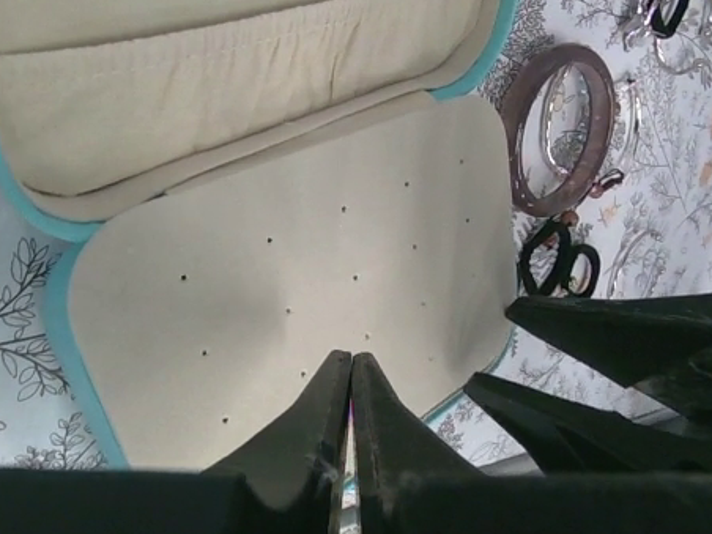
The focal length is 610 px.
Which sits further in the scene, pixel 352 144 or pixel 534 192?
pixel 534 192

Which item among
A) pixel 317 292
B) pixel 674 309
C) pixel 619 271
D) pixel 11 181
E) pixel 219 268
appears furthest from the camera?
pixel 619 271

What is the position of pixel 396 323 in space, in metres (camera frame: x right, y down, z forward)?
(0.013, 0.018, 0.199)

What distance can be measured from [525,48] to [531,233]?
3.55 inches

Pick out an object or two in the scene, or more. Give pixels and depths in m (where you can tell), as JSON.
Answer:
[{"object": "opened teal case", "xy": [260, 281], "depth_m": 0.161}, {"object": "reddish-brown bangle", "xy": [559, 128]}]

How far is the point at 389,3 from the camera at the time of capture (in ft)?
0.568

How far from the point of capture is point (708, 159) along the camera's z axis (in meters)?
0.445

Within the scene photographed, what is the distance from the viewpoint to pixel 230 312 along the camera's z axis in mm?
157

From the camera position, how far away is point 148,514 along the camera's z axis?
0.033 m

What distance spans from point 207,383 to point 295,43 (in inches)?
3.54

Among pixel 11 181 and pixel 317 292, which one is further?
pixel 317 292

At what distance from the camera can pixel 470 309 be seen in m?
0.225

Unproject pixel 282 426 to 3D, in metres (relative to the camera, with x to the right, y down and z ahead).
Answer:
(-0.012, 0.025, 0.095)

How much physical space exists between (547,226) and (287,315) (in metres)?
0.186

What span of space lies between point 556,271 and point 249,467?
0.281 m

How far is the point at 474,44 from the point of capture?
19.9 cm

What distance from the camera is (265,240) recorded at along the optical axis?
6.30 inches

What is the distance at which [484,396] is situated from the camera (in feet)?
0.689
